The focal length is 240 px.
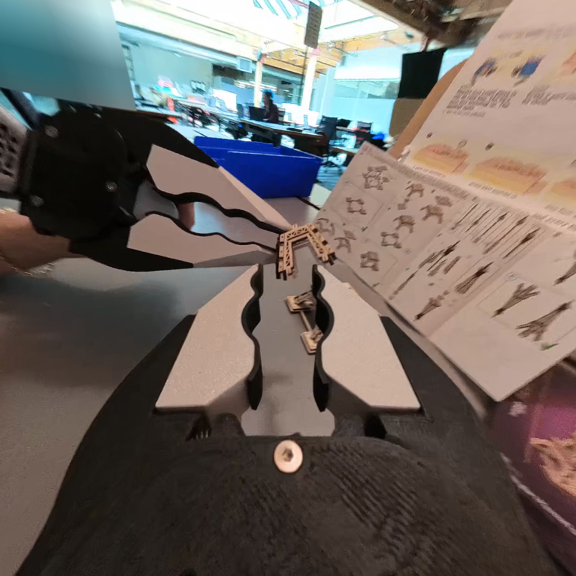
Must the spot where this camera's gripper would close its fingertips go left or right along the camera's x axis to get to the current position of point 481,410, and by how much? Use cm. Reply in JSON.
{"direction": "right", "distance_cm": 16.8}

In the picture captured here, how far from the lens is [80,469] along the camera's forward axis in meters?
0.05

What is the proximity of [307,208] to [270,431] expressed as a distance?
0.54 metres

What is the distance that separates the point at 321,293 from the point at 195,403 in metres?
0.06

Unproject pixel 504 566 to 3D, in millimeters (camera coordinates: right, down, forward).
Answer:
(33, 43, 37)

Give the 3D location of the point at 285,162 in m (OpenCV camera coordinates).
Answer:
(-0.005, -0.303, 0.582)

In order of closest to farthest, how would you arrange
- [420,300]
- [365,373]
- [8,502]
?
[365,373]
[8,502]
[420,300]

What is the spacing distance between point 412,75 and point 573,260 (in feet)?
6.29

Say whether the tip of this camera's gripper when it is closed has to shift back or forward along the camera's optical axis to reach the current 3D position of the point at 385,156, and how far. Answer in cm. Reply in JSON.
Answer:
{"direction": "forward", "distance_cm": 20.2}

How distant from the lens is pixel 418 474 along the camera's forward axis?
4.7cm

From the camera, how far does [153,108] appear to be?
4144 mm

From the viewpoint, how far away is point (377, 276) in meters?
0.34

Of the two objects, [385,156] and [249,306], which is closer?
[249,306]

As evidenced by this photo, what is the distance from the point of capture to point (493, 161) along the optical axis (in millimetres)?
300

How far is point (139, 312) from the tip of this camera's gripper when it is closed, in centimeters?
17.4

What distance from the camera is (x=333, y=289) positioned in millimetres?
108

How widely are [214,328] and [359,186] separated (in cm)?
36.1

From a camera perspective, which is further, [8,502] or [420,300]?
[420,300]

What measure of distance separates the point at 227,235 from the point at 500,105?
41.4 cm

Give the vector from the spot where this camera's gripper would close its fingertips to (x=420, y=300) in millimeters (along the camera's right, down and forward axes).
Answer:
(158, 29, 136)

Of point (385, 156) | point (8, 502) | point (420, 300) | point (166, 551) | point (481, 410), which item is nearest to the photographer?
point (166, 551)

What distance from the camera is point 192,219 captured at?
0.22 metres

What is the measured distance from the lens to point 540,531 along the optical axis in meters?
0.14

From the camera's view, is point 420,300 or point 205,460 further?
point 420,300

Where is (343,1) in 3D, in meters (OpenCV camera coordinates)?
(1.125, -5.760, 4.861)

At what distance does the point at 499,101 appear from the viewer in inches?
12.15

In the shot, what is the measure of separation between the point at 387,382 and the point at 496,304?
25.2 centimetres
